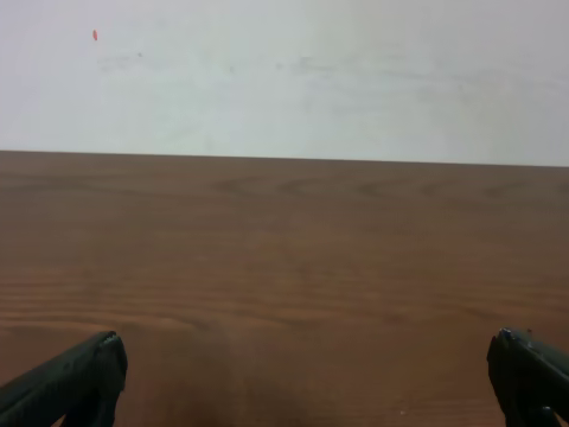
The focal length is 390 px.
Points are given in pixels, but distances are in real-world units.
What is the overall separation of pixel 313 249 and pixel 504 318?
0.193m

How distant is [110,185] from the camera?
1.683ft

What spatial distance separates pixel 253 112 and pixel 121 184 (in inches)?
8.29

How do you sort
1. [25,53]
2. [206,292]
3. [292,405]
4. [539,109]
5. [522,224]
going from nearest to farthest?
[292,405], [206,292], [522,224], [25,53], [539,109]

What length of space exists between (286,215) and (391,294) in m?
0.167

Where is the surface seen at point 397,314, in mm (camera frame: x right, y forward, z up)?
(100, 334, -90)

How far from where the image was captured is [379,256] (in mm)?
407

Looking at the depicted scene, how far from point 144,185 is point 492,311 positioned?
1.424 ft

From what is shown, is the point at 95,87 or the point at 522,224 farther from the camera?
the point at 95,87

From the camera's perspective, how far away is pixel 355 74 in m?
0.555

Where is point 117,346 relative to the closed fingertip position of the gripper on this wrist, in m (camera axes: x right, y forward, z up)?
(-0.045, 0.000, 0.002)

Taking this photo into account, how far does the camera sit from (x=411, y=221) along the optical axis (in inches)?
18.64

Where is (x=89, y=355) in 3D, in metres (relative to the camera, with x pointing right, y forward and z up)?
(-0.041, 0.083, -0.030)

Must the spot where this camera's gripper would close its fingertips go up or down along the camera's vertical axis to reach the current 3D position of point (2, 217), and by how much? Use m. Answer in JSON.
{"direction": "up", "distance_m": 0.029}

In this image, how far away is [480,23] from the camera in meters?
0.526

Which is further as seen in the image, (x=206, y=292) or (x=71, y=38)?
(x=71, y=38)

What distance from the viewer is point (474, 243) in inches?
17.15

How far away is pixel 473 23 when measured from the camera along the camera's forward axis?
1.724 ft

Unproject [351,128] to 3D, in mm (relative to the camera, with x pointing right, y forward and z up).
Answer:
(106, 598, 133)

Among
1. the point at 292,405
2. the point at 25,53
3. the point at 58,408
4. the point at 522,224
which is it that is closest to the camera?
the point at 58,408

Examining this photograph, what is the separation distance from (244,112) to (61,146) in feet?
0.914

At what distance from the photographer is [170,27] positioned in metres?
0.519

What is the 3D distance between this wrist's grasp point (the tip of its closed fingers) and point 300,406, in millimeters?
191

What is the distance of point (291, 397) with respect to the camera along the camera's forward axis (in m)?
0.264

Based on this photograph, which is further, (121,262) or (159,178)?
(159,178)

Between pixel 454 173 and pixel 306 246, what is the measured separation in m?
0.327

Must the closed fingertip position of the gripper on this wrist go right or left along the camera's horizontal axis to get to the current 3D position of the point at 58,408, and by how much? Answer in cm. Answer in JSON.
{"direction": "left", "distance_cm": 4.7}
